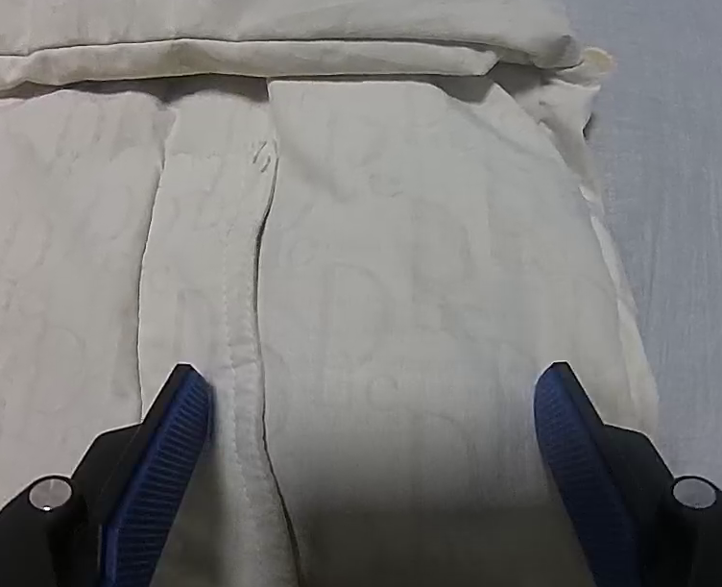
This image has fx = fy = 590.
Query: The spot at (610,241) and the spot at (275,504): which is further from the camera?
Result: the spot at (610,241)
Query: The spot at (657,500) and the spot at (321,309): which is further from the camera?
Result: the spot at (321,309)
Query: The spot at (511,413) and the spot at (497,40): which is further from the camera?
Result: the spot at (497,40)
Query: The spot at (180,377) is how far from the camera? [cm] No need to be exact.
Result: roughly 12 centimetres
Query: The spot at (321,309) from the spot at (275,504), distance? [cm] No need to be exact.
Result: roughly 5 centimetres
